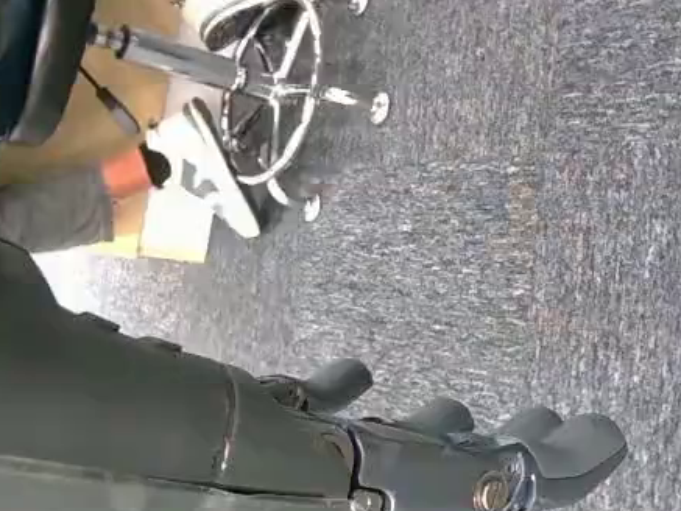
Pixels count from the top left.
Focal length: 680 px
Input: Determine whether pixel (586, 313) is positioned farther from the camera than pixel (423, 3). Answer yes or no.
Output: no
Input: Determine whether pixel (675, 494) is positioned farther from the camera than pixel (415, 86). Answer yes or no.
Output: no
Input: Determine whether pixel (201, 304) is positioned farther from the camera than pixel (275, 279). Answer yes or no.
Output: yes
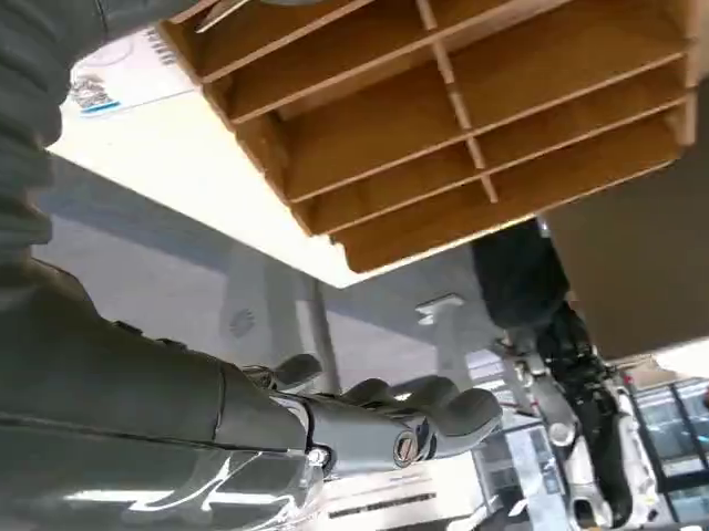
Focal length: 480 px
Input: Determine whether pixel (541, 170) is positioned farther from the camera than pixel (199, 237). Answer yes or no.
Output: no
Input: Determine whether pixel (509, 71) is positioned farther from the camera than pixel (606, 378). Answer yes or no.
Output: no
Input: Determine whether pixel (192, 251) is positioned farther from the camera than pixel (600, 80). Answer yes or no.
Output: yes
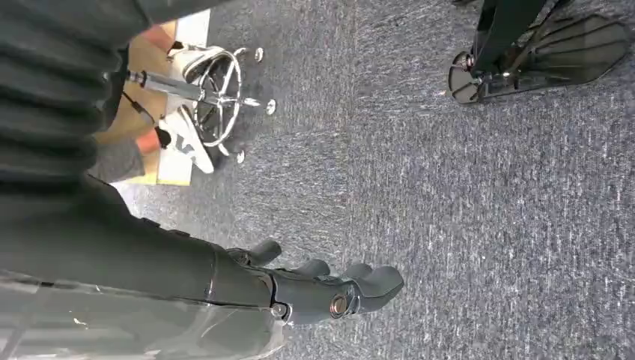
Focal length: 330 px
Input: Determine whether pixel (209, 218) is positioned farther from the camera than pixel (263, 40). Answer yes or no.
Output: yes
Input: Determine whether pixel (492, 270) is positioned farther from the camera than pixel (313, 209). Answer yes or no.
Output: no
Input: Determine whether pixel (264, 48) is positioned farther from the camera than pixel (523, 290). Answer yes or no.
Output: yes
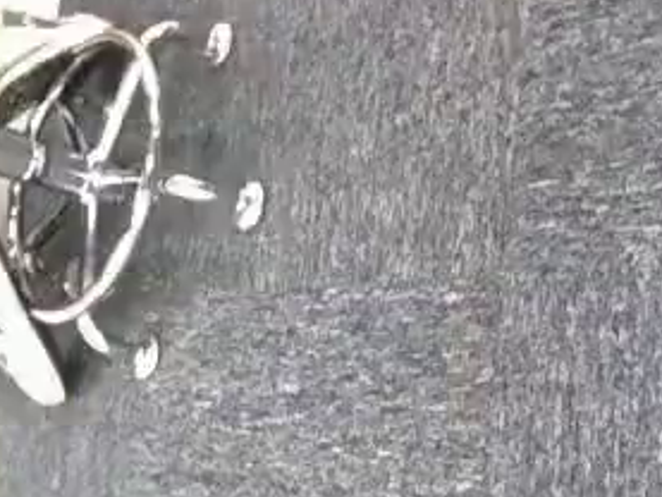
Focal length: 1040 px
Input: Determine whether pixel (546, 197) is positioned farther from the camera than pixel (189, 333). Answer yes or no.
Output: no
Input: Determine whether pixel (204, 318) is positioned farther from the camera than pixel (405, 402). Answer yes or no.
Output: yes
